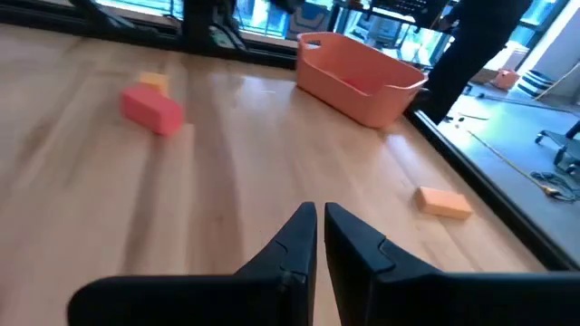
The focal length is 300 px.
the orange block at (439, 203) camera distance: 332 mm
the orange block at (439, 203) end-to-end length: 65 mm
